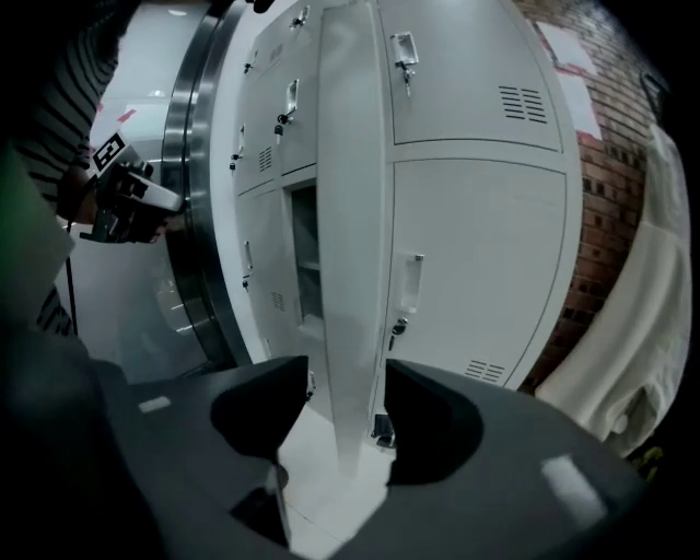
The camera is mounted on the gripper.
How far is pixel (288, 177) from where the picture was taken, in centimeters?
35.4 cm
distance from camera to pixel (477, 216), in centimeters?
18.8 cm
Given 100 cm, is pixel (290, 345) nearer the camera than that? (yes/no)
yes
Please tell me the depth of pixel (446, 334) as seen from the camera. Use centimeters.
25.4 cm
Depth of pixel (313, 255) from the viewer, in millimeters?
494 mm
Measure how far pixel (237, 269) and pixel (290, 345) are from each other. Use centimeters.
38.0 cm
